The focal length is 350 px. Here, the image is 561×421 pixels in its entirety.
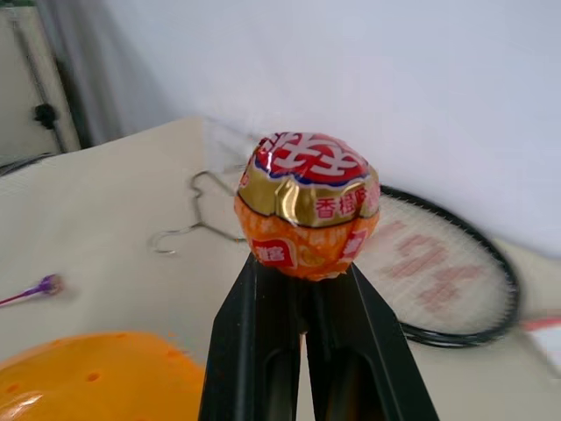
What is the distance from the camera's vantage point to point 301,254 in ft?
0.209

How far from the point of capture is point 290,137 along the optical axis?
0.232 feet

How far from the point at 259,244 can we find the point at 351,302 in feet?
0.068

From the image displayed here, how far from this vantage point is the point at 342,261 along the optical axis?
66 millimetres

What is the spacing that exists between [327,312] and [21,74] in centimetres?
115.9

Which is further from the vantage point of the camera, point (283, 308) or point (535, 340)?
point (535, 340)

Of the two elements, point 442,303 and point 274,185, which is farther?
point 442,303

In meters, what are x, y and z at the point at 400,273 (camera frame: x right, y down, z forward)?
(0.167, 0.085, 0.460)

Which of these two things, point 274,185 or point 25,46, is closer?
point 274,185

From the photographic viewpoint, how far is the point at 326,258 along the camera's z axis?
0.064 metres

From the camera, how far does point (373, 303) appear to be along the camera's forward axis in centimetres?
6.6

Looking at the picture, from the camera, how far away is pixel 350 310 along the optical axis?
64 millimetres

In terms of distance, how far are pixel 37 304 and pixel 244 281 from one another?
1.579 feet

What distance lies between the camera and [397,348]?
61mm

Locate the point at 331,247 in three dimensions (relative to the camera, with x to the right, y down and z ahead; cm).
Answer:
(1.0, 0.7, 6.3)

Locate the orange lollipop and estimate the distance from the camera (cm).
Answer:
[307, 206], 6.1 cm

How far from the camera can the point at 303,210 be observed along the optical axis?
0.061 m
